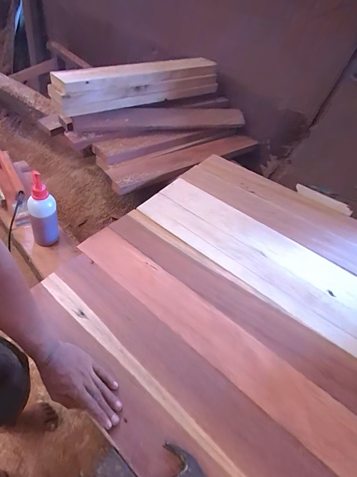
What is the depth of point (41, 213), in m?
0.698
